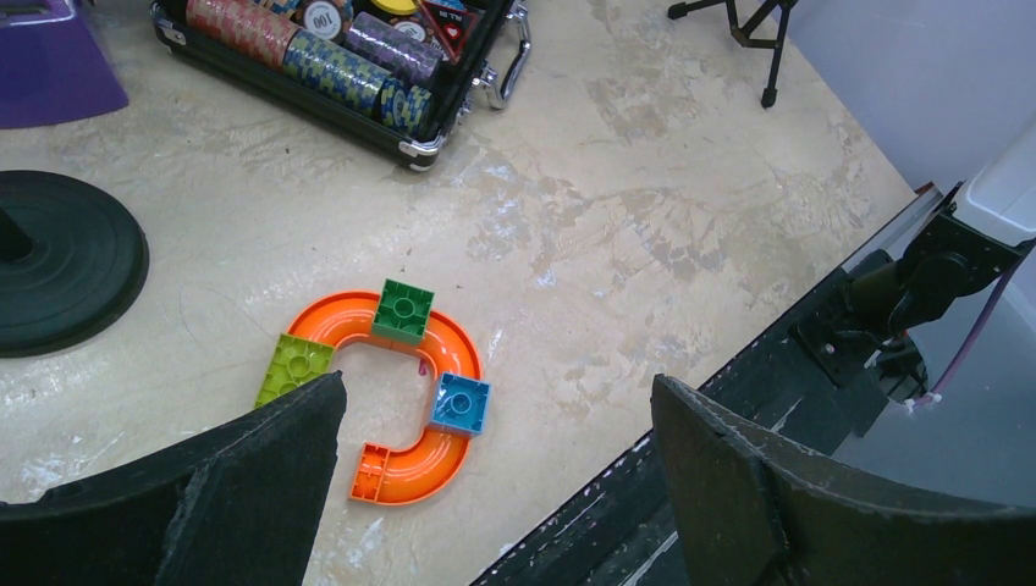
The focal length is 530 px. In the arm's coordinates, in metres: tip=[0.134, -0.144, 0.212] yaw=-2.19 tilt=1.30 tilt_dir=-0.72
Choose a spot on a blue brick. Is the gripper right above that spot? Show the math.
Blue brick: at (458, 402)
Where the gripper would land: (397, 468)
Offset right in the image: about 0.032 m
Offset up in the image: about 0.040 m
Image right, in the arm's axes = (cos(yaw), sin(yaw)) = (cos(-2.19), sin(-2.19)) = (-0.580, -0.814)
Image up, in the arm's axes = (-sin(yaw), cos(yaw)) = (0.814, -0.580)
Move = offset right * image right + offset up * image up = 0.032 * (-0.580, -0.814) + 0.040 * (0.814, -0.580) = (0.014, -0.049) m
Target = tip + move = (0.134, -0.144) + (0.014, -0.049) = (0.148, -0.193) m
Distance to move = sqrt(0.014^2 + (-0.049)^2) = 0.051 m
Lined up (within 0.02 m)? 0.051 >= 0.02, so no
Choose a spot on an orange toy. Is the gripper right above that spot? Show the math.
Orange toy: at (401, 475)
Where the gripper would land: (397, 468)
Offset right in the image: about 0.002 m
Offset up in the image: about -0.003 m
Image right, in the arm's axes = (cos(yaw), sin(yaw)) = (cos(-2.19), sin(-2.19)) = (-0.580, -0.814)
Image up, in the arm's axes = (-sin(yaw), cos(yaw)) = (0.814, -0.580)
Move = offset right * image right + offset up * image up = 0.002 * (-0.580, -0.814) + (-0.003) * (0.814, -0.580) = (-0.004, 0.000) m
Target = tip + move = (0.134, -0.144) + (-0.004, 0.000) = (0.130, -0.144) m
Distance to move = sqrt((-0.004)^2 + 0.000^2) = 0.004 m
Lined up (within 0.02 m)? 0.004 < 0.02, so yes
